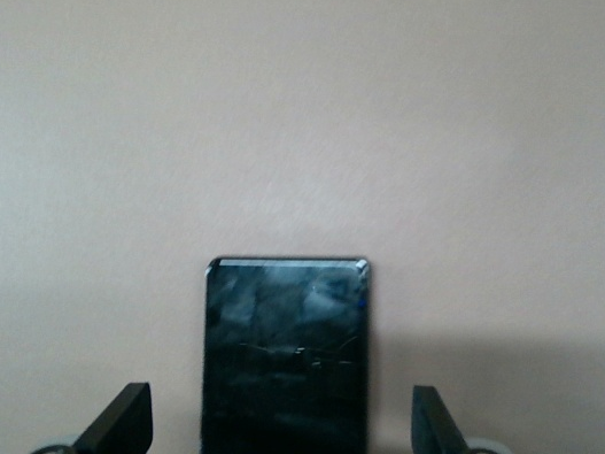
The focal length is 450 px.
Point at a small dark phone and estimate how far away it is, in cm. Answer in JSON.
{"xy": [285, 371], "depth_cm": 19.4}
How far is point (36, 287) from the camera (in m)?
0.223
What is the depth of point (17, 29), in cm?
23.7
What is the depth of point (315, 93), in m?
0.209
